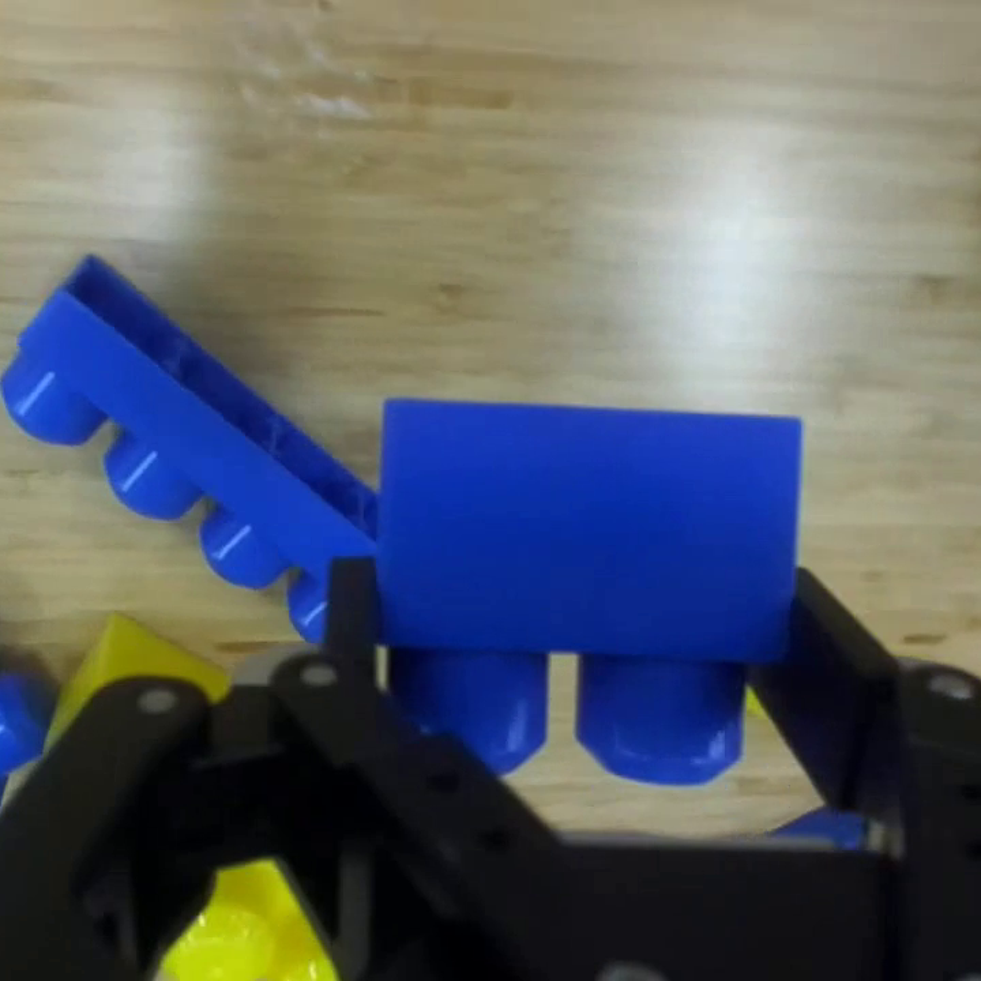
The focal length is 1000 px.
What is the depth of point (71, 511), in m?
0.281
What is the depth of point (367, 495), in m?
0.284
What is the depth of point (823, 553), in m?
0.326
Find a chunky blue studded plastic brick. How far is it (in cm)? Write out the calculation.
Location: (589, 526)
Edges: (379, 583), (790, 604)
Span in the image = √((790 − 379)² + (604 − 583)²) = 412 px
Actual span ≈ 6.2 cm
Distance from the camera = focal length × actual span ÷ span in the image = 1000 × 6.2 ÷ 412 = 15.0 cm
